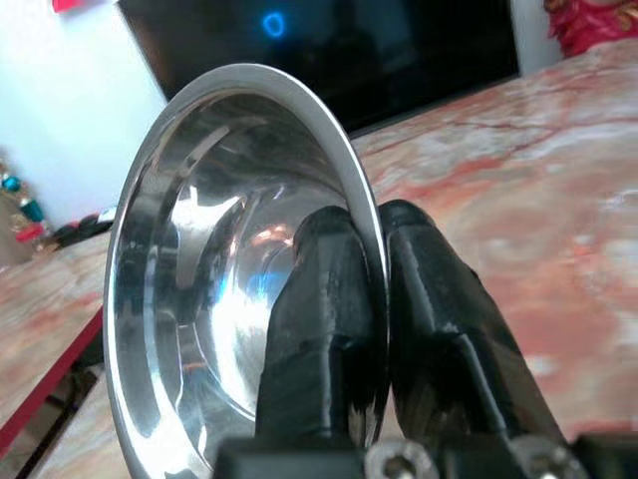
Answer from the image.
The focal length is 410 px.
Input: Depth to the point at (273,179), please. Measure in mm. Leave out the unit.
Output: 145
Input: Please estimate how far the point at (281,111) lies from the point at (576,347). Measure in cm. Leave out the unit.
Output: 23.6
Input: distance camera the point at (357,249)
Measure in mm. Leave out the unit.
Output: 72
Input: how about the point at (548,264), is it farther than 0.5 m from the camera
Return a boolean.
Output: False
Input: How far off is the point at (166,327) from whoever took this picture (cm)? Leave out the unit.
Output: 16.5
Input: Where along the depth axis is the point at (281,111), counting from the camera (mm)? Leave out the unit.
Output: 109
